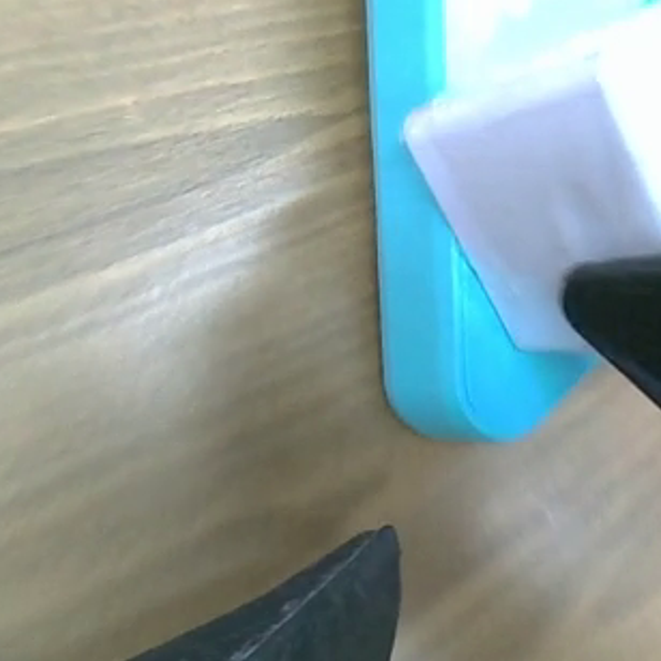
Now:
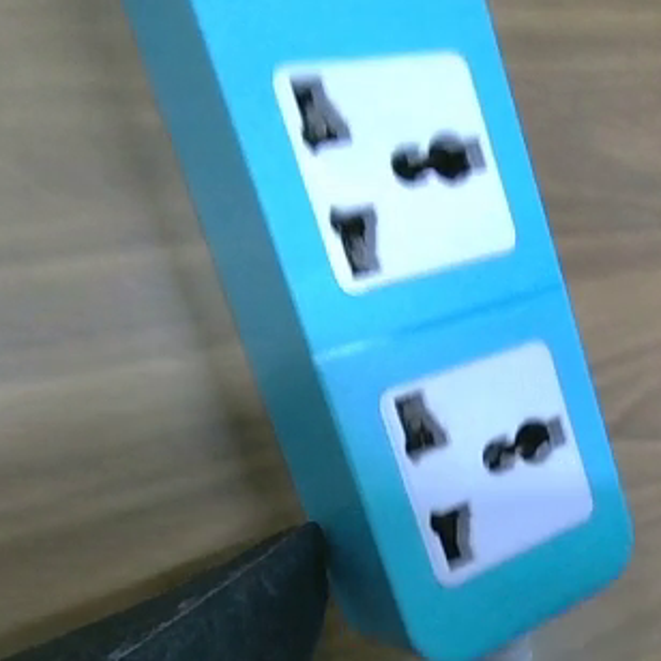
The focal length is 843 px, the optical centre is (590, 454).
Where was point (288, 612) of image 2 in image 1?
on the gripper
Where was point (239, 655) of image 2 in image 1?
on the gripper
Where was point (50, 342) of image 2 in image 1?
out of view
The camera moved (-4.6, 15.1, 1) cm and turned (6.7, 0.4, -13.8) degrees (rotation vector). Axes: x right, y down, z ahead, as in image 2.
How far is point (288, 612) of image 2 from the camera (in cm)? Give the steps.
Same point in image 1: it moves with the camera, so can't triangulate
Depth by eye ≈ 13.3 cm
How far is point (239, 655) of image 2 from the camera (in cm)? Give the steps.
Same point in image 1: it moves with the camera, so can't triangulate
Depth by eye ≈ 11.4 cm
